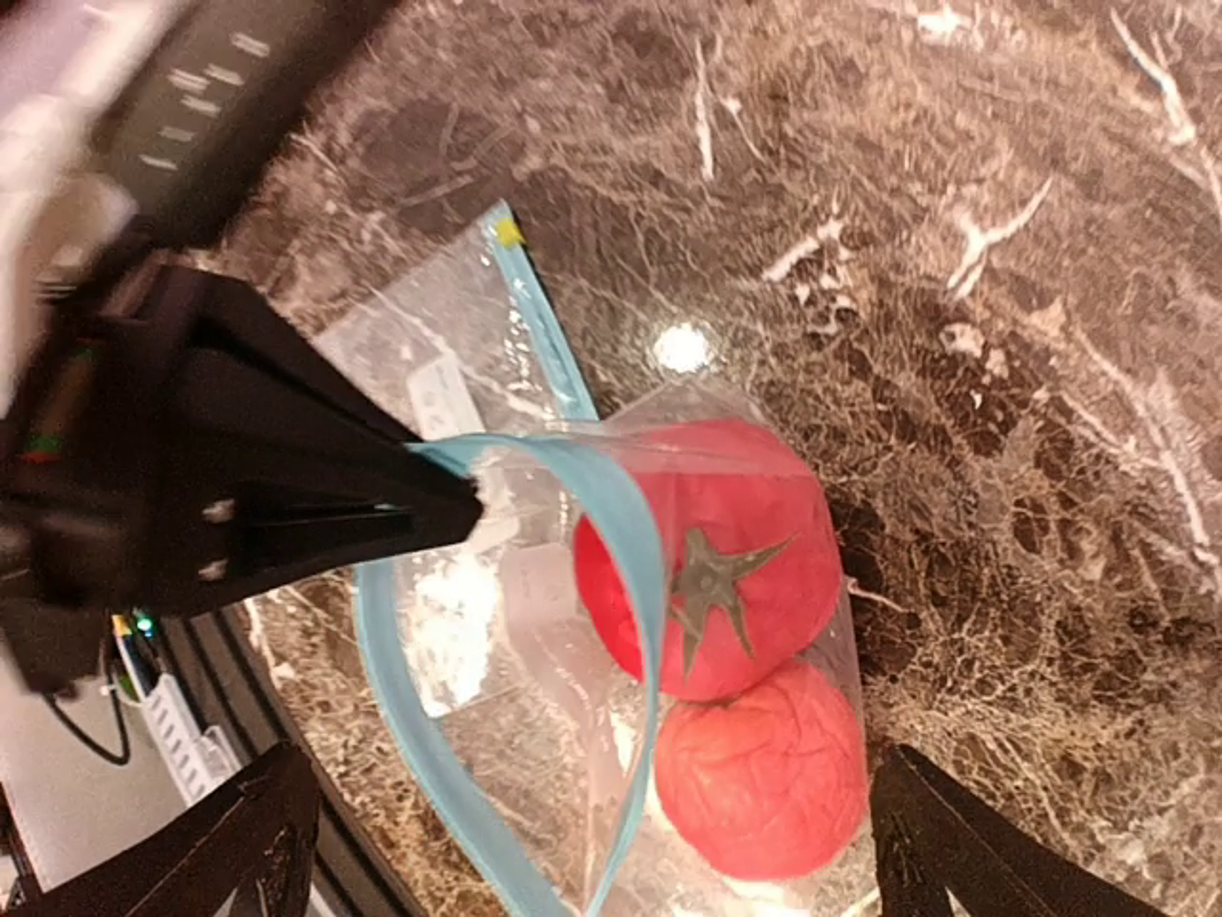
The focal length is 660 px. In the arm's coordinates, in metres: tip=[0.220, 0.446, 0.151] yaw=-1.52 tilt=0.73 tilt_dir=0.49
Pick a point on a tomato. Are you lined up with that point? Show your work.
Tomato: at (757, 772)
Where the gripper would land if lowered vertically: (704, 705)
Error right in the picture: about 0.015 m
Error up in the picture: about -0.017 m
Picture right, in the arm's axes = (cos(yaw), sin(yaw)) = (cos(-1.52), sin(-1.52)) = (0.051, -0.999)
Picture up, in the arm's axes = (-sin(yaw), cos(yaw)) = (0.999, 0.051)
Move = error right * picture right + error up * picture up = 0.015 * (0.051, -0.999) + (-0.017) * (0.999, 0.051) = (-0.016, -0.016) m
Target = tip + move = (0.220, 0.446) + (-0.016, -0.016) = (0.204, 0.430) m
Distance to move = sqrt((-0.016)^2 + (-0.016)^2) = 0.023 m
Lined up (within 0.02 m)? 0.023 >= 0.02, so no
